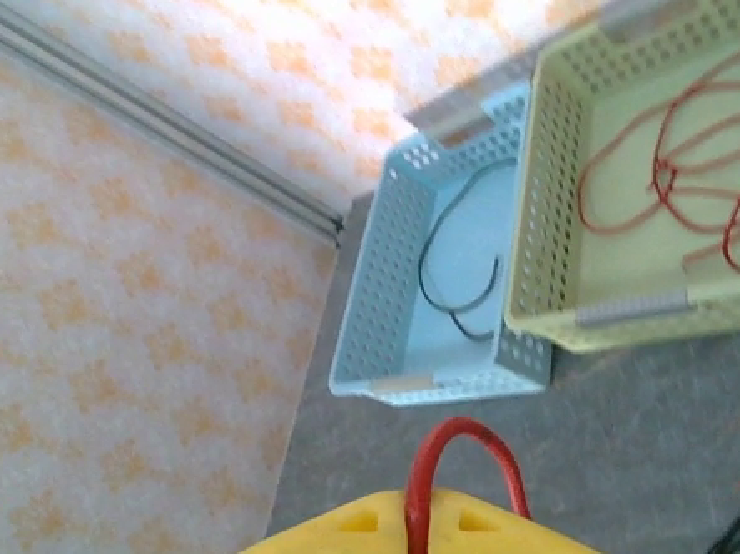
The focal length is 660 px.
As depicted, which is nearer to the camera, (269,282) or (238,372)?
(238,372)

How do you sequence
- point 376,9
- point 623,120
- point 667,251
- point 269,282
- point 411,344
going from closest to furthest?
point 667,251, point 623,120, point 376,9, point 411,344, point 269,282

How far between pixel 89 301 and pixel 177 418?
171 millimetres

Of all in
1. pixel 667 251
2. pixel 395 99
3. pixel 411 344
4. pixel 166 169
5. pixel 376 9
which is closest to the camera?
pixel 667 251

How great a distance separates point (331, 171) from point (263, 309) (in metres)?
0.211

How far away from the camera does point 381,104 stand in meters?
0.751

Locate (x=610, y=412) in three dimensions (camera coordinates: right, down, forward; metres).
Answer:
(0.182, 0.103, 0.481)

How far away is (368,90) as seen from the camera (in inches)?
28.99

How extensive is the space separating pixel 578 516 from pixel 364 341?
0.277 meters

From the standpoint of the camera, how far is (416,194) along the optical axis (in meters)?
0.757

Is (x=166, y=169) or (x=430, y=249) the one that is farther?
(x=166, y=169)

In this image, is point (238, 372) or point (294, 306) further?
point (294, 306)

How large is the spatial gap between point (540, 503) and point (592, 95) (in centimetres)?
38.5

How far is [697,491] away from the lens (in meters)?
0.408

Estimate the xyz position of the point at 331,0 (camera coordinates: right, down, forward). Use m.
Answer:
(-0.037, -0.268, 0.636)

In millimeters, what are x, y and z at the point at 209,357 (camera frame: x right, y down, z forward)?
(-201, 102, 843)

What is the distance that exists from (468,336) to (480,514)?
558 mm

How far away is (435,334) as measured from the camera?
2.208 feet

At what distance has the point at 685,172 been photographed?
0.515 m

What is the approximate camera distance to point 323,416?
768mm

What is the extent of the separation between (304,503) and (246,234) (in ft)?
1.227

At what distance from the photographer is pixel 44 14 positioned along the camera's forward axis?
0.745 m

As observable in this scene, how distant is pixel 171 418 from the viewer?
0.796m
